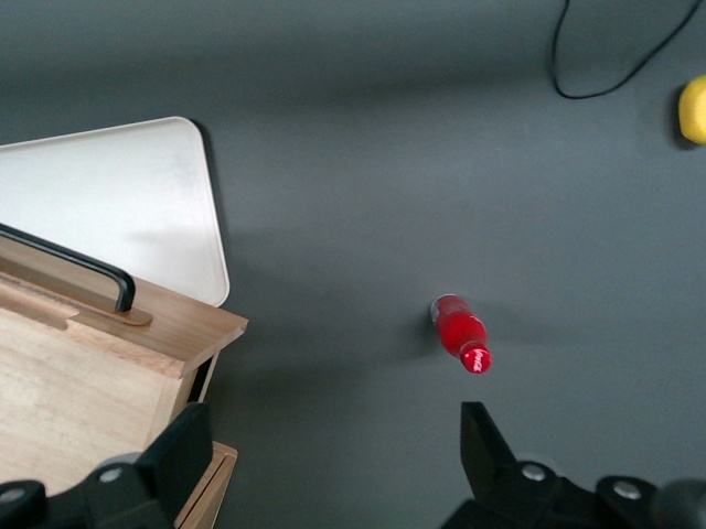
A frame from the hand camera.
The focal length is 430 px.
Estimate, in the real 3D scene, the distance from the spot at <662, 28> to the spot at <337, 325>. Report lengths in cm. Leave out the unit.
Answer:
57.2
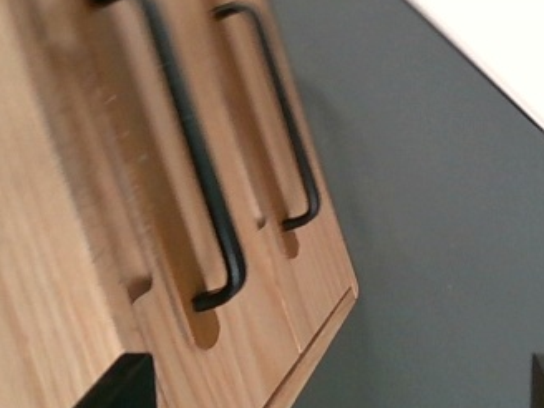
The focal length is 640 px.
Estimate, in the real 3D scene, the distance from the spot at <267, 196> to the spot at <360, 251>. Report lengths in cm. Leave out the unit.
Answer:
17.8
